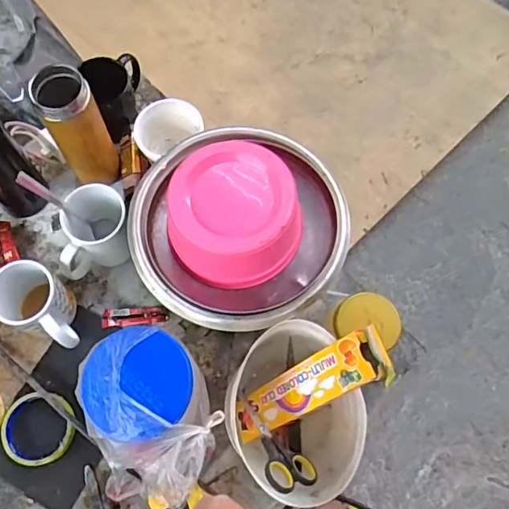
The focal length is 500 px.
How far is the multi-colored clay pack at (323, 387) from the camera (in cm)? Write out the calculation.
Edge pixels: (237, 415), (387, 351)
Physical size ≈ 17.6 cm
Apparent size = √((387 - 237)² + (415 - 351)²) = 163 px
Distance = focal length · physical size / apparent size = 500 · 17.6 / 163 = 54.0 cm
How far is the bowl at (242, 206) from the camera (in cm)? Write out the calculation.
Edge pixels: (234, 140), (234, 289)
Physical size ≈ 17.1 cm
Apparent size = 289 - 140 = 149 px
Distance = focal length · physical size / apparent size = 500 · 17.1 / 149 = 57.4 cm
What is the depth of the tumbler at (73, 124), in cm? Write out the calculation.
Edge pixels: (46, 65), (105, 184)
Physical size ≈ 17.3 cm
Apparent size = √((105 - 46)² + (184 - 65)²) = 133 px
Distance = focal length · physical size / apparent size = 500 · 17.3 / 133 = 65.0 cm
